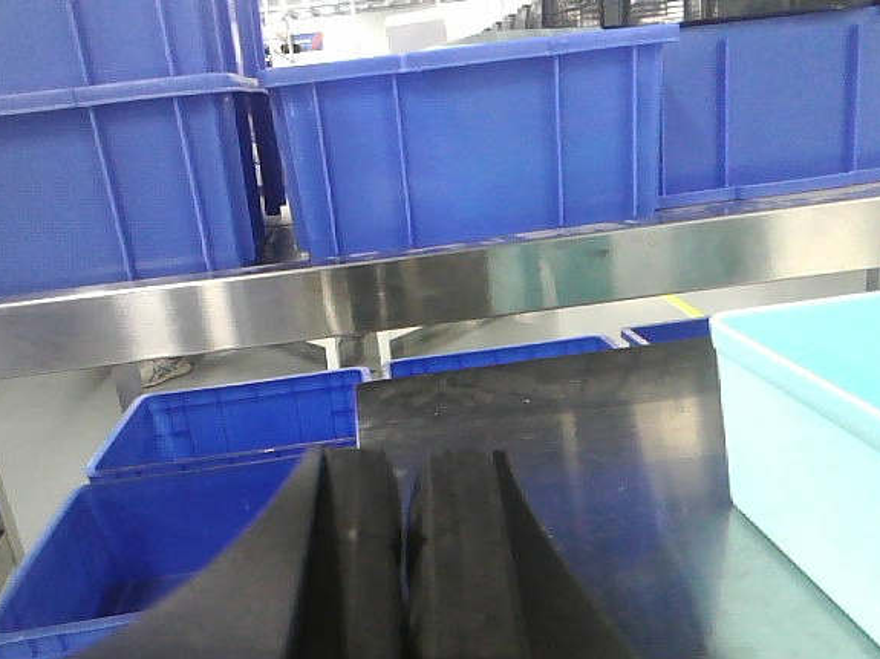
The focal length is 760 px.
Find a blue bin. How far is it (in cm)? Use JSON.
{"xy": [456, 144], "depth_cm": 65.0}
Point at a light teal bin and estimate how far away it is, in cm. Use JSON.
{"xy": [814, 511], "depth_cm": 32.2}
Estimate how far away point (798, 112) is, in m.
0.774
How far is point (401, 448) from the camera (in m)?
0.516
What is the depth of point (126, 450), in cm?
120.0
